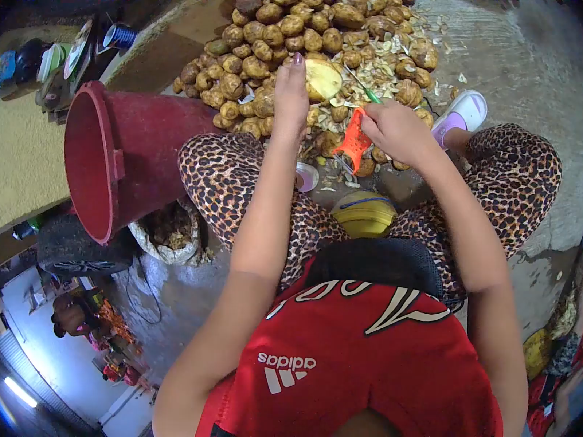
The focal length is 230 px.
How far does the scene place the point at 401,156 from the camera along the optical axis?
25.4cm

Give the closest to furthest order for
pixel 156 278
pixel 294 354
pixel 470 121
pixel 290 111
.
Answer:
pixel 294 354
pixel 290 111
pixel 470 121
pixel 156 278

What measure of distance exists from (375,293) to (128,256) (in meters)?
1.380

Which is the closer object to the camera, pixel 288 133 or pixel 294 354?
pixel 294 354

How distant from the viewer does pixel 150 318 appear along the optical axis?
149.8 cm

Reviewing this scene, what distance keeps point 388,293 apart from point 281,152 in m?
0.215

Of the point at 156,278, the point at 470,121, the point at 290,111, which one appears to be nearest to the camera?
the point at 290,111

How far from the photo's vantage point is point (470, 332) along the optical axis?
19.9cm

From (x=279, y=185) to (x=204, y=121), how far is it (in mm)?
512

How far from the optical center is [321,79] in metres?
0.275

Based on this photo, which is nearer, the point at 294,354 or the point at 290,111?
the point at 294,354

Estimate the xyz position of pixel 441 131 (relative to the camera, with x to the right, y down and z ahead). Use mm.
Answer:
(417, -241, 488)

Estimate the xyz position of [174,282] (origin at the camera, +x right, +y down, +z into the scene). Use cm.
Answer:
(-71.2, 39.2, 120.3)

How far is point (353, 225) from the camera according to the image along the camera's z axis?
1.563ft

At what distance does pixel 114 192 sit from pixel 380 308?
50.6 centimetres

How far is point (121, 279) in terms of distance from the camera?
4.851ft

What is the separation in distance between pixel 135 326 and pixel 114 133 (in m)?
2.276

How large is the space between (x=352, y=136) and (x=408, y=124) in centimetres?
11.4

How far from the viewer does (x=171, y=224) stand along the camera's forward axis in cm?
94.3

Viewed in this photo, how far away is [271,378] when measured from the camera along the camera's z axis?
16.0 centimetres

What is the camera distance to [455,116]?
0.466 m

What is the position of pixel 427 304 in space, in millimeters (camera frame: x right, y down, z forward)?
(145, 93, 197)
